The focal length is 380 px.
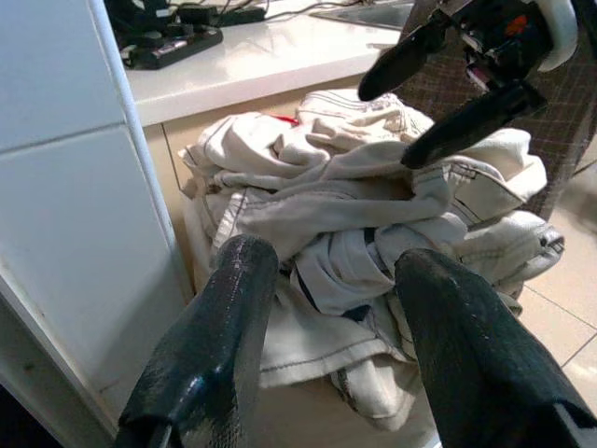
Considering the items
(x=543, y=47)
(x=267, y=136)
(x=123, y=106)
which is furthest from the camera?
(x=267, y=136)

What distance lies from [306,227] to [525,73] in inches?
6.44

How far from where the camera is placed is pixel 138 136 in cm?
30.8

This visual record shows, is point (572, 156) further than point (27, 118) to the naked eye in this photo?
Yes

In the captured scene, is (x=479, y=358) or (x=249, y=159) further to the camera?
(x=249, y=159)

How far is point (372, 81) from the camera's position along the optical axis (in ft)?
0.998

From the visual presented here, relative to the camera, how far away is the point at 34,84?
24.5cm

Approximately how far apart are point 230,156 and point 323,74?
1.274 ft

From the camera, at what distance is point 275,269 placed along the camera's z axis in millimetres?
101

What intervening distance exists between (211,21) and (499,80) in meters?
0.753

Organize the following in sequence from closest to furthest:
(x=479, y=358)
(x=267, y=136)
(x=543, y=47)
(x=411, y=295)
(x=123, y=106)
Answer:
(x=479, y=358) < (x=411, y=295) < (x=543, y=47) < (x=123, y=106) < (x=267, y=136)

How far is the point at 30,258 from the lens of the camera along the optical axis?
301mm

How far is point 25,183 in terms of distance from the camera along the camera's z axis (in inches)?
10.71

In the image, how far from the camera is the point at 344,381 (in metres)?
0.288

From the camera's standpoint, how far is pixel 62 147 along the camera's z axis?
10.82 inches

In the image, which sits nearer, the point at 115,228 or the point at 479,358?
the point at 479,358

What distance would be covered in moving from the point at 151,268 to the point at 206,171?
11.2 centimetres

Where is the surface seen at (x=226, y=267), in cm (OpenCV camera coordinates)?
(-1.6, 0.9, 8.2)

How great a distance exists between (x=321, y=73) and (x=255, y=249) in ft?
2.104

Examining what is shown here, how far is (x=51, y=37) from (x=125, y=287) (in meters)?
0.227

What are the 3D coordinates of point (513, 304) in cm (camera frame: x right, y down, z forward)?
(18.7, 7.2, 33.4)

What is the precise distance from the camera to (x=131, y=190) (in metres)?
0.328

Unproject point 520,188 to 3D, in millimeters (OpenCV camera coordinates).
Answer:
(194, -31, 334)
